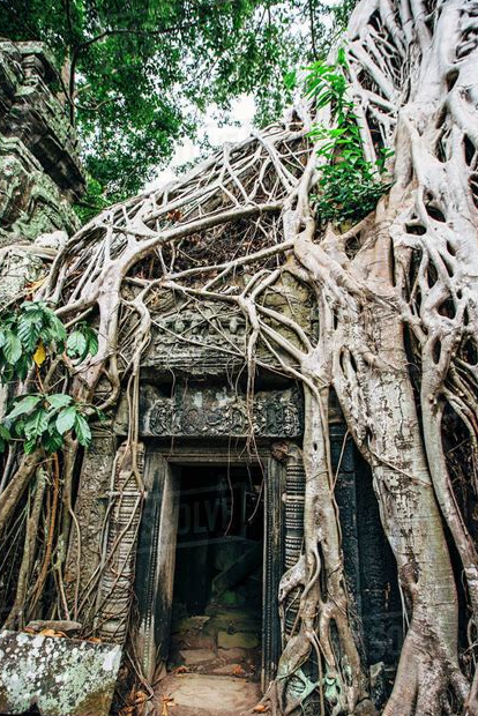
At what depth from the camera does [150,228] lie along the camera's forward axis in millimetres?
3574

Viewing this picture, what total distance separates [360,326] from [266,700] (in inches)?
89.8

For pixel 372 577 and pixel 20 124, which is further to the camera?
pixel 20 124

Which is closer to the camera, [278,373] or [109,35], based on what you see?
[278,373]

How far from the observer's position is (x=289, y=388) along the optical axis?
2684 millimetres

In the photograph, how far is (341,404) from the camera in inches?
94.1

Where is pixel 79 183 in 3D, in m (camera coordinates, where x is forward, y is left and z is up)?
(4.98, 1.99, 2.17)

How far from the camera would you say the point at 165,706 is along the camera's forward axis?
7.87ft

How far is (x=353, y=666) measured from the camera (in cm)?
208

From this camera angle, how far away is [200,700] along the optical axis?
2.50 metres

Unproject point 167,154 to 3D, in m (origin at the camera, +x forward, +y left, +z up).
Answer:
(7.51, 1.33, 3.82)

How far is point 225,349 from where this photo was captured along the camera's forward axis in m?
2.69

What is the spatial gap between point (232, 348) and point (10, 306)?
1.86 meters

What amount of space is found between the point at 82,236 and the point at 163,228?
73 cm

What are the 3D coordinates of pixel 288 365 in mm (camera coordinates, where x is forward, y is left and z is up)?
(2608, -323, -50)

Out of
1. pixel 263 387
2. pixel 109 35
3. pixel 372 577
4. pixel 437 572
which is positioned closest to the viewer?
pixel 437 572

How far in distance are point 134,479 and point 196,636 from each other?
182cm

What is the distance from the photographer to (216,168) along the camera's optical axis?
3996 millimetres

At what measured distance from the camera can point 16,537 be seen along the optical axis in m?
2.45

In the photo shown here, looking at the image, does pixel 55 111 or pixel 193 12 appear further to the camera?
pixel 193 12

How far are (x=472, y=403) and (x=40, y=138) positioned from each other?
15.7 feet

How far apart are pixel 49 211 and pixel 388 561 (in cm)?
455

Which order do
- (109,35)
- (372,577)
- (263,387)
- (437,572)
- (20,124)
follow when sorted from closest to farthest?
(437,572), (372,577), (263,387), (20,124), (109,35)
